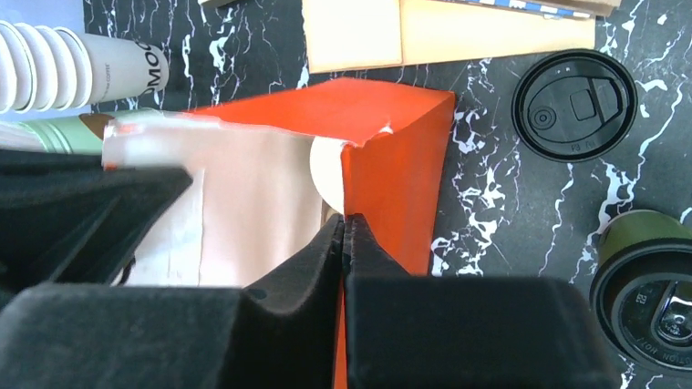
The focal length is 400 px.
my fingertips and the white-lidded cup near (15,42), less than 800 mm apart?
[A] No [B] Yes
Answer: [B]
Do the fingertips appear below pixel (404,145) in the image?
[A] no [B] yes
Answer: [B]
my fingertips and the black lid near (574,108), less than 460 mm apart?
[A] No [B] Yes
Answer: [B]
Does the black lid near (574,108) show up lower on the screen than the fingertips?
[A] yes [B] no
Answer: [B]
